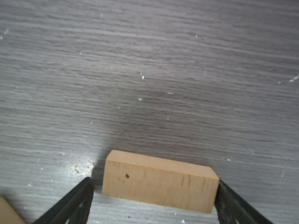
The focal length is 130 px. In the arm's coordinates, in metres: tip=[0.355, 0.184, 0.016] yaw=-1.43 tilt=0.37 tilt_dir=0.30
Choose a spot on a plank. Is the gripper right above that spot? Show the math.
Plank: pixel (161, 186)
Going straight down, the gripper lands at: (151, 184)
Error right in the picture ≈ 0.007 m
Error up in the picture ≈ 0.007 m
Picture right, in the arm's axes = (cos(yaw), sin(yaw)) = (cos(-1.43), sin(-1.43)) = (0.140, -0.990)
Picture up, in the arm's axes = (-sin(yaw), cos(yaw)) = (0.990, 0.140)
Move = error right · picture right + error up · picture up = 0.007 · (0.140, -0.990) + 0.007 · (0.990, 0.140) = (0.008, -0.006) m
New position = tip + move = (0.355, 0.184) + (0.008, -0.006) = (0.363, 0.178) m
Length of the move = √(0.008² + (-0.006)²) = 0.010 m
Lined up (within 0.02 m)? 0.010 < 0.02, so yes
